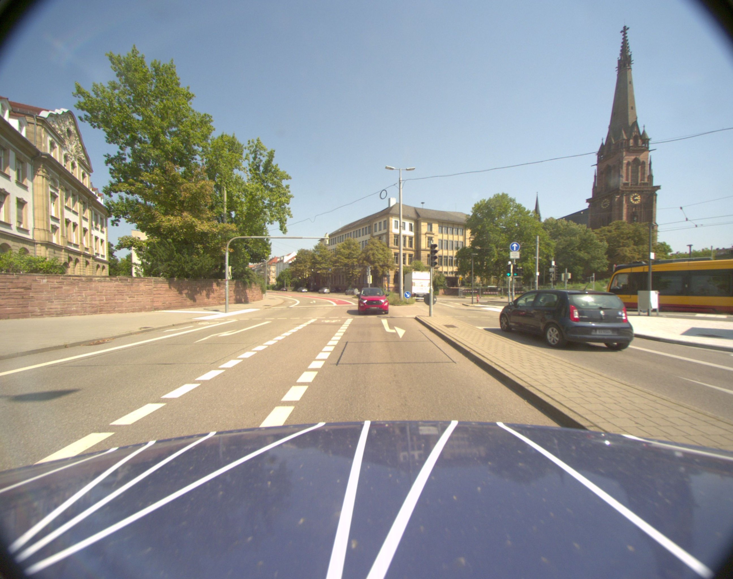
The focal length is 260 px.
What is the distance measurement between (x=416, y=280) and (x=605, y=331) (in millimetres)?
21645

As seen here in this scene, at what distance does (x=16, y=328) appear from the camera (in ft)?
35.1

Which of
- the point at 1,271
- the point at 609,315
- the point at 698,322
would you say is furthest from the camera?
the point at 1,271

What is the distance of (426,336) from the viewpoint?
8.96 meters

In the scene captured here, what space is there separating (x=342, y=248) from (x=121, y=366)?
61.9 metres

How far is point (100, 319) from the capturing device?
13.7m

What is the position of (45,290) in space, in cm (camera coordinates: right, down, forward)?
(-1651, -11, 1318)

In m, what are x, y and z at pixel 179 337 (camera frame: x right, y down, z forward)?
(-6.93, 1.68, 9.47)

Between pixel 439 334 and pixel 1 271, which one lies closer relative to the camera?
pixel 439 334

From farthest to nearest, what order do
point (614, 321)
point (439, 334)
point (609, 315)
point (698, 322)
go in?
1. point (698, 322)
2. point (439, 334)
3. point (609, 315)
4. point (614, 321)

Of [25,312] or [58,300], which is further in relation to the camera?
[58,300]

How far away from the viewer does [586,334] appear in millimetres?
5337

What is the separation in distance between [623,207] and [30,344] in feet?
388

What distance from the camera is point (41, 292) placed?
1306 centimetres

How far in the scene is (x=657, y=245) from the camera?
213 feet

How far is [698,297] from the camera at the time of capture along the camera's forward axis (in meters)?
15.5

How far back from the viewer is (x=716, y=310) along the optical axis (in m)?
15.0

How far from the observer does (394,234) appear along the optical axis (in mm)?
63521

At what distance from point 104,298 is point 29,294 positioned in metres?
2.74

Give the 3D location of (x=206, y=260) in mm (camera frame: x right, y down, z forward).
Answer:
(-11985, -2339, 19088)

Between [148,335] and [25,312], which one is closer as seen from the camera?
[148,335]

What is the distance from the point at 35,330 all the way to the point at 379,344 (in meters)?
13.7

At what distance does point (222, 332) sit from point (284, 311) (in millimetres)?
9013
